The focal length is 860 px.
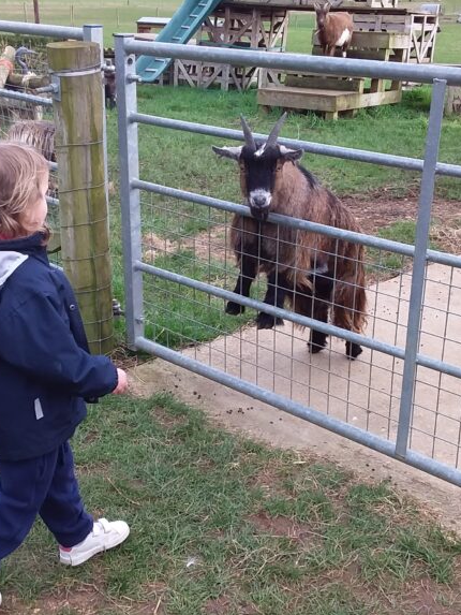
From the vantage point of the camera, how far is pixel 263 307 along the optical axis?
4.26 metres

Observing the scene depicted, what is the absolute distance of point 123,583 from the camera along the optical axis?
316cm

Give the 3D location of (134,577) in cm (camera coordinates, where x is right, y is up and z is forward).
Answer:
(-36, -102, 319)

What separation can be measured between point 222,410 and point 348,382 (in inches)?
27.1

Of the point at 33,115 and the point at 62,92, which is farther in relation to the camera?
the point at 33,115

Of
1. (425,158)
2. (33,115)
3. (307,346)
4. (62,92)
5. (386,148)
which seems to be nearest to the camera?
(425,158)

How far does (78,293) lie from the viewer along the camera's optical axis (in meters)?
4.76

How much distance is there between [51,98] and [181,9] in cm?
1439

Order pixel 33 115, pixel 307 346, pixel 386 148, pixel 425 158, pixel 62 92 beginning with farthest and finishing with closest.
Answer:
pixel 386 148 → pixel 33 115 → pixel 307 346 → pixel 62 92 → pixel 425 158

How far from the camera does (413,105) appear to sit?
1586 cm

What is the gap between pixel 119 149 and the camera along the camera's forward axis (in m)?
4.67

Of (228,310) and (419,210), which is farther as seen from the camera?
(228,310)

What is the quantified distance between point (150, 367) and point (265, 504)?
1519 mm

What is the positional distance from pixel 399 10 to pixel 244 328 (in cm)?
1269

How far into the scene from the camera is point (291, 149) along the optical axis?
160 inches

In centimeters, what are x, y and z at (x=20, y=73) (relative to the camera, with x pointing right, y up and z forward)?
(-335, 372, 1382)

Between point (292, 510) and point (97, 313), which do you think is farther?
point (97, 313)

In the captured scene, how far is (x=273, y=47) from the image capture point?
64.2 ft

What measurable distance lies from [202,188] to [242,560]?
6.13 m

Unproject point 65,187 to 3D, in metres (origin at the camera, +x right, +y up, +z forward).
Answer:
(-0.87, 0.64, 4.57)

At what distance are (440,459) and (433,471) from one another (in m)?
0.33

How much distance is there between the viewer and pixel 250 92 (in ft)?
55.8

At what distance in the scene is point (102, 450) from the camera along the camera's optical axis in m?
4.02
